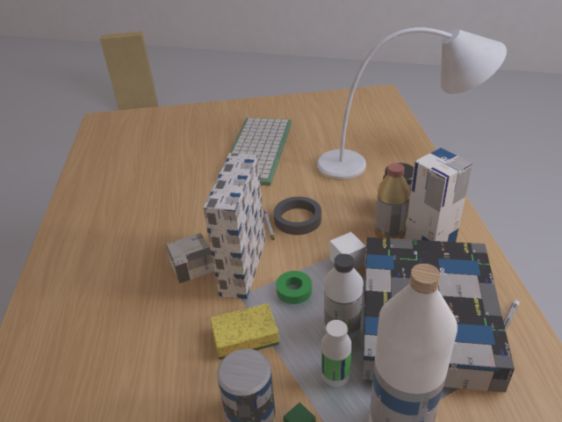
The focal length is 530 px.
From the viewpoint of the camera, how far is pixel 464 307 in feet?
2.759

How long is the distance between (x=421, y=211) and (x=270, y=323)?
1.160ft

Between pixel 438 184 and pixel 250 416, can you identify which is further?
pixel 438 184

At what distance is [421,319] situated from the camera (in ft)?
1.860

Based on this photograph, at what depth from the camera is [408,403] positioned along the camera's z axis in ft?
2.087

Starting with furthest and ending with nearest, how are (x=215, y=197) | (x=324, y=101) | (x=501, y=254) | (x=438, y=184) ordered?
(x=324, y=101), (x=501, y=254), (x=438, y=184), (x=215, y=197)

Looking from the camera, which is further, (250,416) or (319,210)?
(319,210)

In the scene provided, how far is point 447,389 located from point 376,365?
0.693 ft

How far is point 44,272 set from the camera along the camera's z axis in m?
1.044

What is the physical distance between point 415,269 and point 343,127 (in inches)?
27.28

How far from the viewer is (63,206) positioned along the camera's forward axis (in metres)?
1.215

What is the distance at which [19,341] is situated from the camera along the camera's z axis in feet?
2.987

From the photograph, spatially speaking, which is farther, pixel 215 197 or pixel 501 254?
pixel 501 254

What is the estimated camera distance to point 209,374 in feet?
2.749

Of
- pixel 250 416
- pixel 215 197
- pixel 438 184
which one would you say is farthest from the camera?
pixel 438 184

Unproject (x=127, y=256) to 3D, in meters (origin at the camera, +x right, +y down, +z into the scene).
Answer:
(-0.311, 0.092, 1.068)

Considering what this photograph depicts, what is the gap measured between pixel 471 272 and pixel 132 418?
1.957 feet

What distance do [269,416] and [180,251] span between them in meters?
0.377

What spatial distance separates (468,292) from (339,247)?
0.791 ft

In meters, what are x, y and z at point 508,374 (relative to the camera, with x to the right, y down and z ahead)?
(0.329, 0.237, 0.759)

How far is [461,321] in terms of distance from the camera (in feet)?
2.688

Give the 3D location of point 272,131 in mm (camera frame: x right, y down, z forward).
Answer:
(-22, -212, 1401)

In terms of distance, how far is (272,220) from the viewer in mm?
1135
